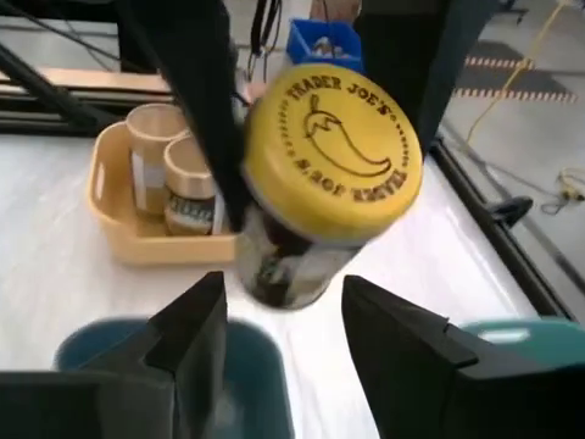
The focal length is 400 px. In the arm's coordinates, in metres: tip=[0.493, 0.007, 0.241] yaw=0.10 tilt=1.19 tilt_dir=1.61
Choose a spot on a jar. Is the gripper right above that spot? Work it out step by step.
Jar: pixel (332, 168)
Going straight down, the gripper lands at: (286, 288)
Offset right in the image ≈ 0.002 m
Offset up in the image ≈ 0.004 m
Image right, in the arm's axes = (cos(yaw), sin(yaw)) = (cos(0.10), sin(0.10)) = (0.995, 0.100)
Image up, in the arm's axes = (-sin(yaw), cos(yaw)) = (-0.100, 0.995)
Move = offset right × image right + offset up × image up = 0.002 × (0.995, 0.100) + 0.004 × (-0.100, 0.995) = (0.002, 0.004) m
Target = tip + move = (0.493, 0.007) + (0.002, 0.004) = (0.495, 0.011) m
Distance to move = √(0.002² + 0.004²) = 0.004 m
Lined up (within 0.02 m)? 0.004 < 0.02, so yes
